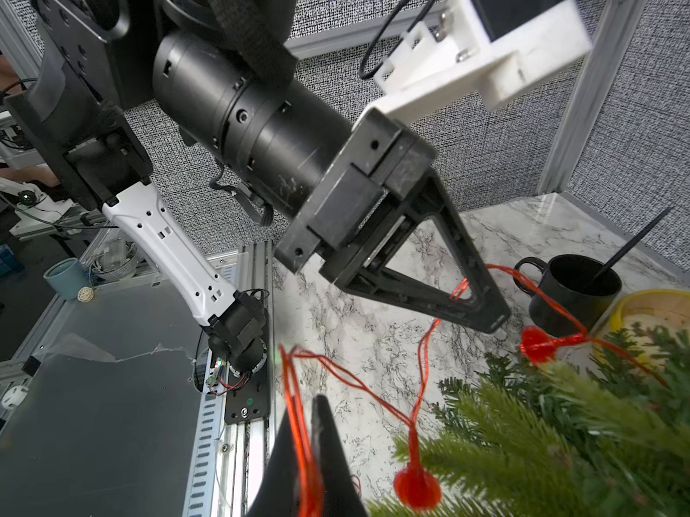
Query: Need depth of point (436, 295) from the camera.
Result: 6.0 inches
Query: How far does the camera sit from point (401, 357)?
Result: 20.2 inches
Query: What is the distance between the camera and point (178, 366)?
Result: 20.6 inches
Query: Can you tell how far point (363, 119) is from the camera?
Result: 4.0 inches
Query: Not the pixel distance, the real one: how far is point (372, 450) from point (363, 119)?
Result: 17.1 inches
